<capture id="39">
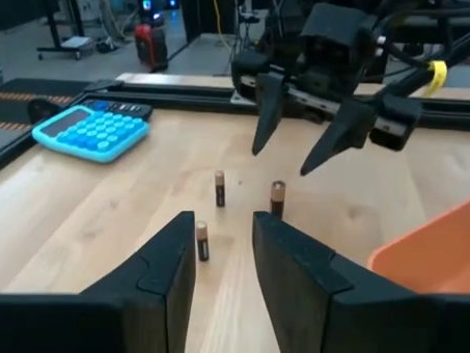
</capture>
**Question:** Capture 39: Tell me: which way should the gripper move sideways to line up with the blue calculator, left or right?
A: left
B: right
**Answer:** A

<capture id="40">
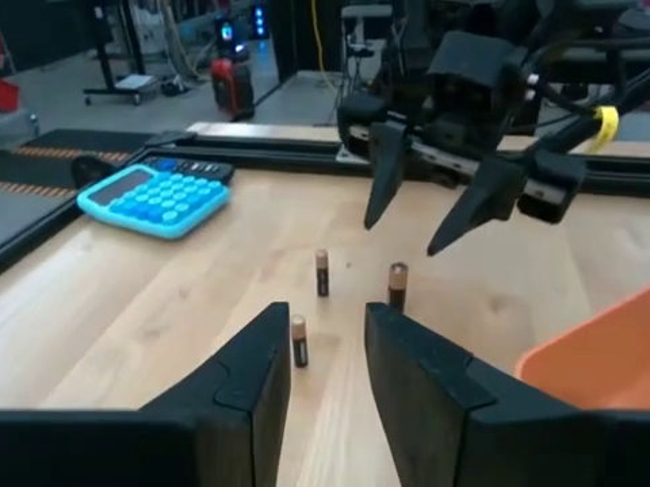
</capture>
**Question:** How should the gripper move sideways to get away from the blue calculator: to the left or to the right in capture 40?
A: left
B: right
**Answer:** B

